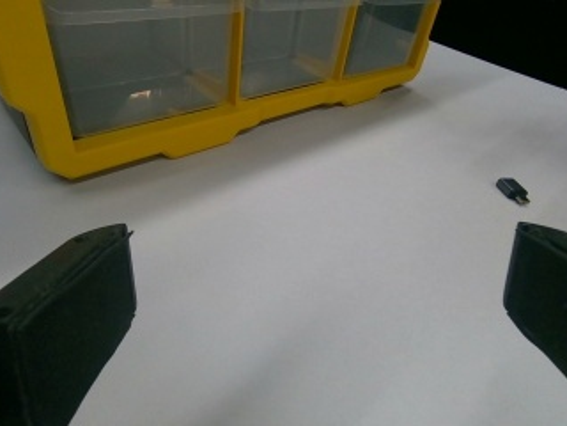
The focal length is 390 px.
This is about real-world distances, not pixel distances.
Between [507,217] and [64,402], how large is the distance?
11.35 inches

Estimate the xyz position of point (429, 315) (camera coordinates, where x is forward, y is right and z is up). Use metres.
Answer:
(0.196, 0.074, -0.052)

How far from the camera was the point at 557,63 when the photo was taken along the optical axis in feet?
2.094

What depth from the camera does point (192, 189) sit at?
247 millimetres

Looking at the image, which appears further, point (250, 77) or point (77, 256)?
point (250, 77)

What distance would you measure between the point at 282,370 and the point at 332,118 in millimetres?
253

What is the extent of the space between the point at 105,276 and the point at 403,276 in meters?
0.175

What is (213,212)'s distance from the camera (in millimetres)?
233

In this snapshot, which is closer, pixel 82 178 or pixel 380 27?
pixel 82 178

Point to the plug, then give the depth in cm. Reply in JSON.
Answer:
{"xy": [512, 189], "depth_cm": 29.2}

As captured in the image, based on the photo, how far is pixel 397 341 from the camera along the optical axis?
0.594ft

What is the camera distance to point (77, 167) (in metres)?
0.221

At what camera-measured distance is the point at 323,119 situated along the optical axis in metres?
0.353

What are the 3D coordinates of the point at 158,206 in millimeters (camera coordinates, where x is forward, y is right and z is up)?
(230, -75, 4)

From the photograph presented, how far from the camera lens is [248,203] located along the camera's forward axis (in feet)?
0.804

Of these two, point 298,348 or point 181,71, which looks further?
point 181,71

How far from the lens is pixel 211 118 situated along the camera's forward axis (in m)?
0.272

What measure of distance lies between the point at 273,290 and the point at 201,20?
170mm
